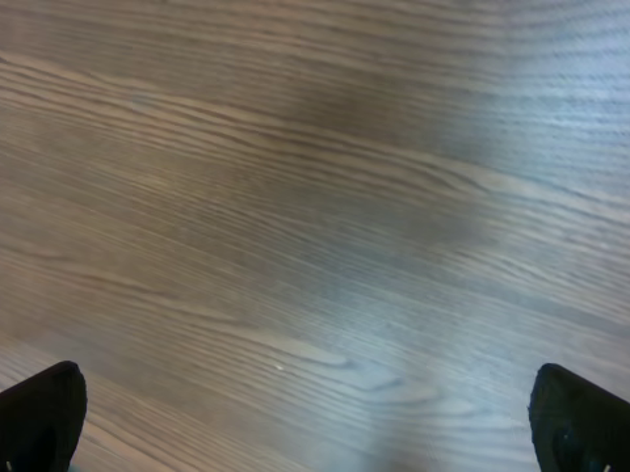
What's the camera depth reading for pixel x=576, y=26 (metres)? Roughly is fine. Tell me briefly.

It's 0.22 m away.

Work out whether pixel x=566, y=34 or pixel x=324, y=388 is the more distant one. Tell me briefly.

Pixel x=324, y=388, by depth.

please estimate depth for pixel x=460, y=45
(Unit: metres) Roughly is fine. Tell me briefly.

Pixel x=460, y=45 sits about 0.24 m away.

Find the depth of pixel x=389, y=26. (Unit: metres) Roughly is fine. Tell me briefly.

About 0.25 m.

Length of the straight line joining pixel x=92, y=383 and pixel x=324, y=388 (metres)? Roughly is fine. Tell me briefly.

It's about 0.25 m.

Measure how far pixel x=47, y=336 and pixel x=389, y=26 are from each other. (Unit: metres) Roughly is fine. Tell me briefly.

Estimated: 0.42 m.

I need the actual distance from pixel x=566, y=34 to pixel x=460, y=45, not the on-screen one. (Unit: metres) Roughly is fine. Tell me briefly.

That's roughly 0.05 m.

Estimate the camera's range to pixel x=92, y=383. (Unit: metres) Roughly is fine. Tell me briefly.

Roughly 0.42 m.

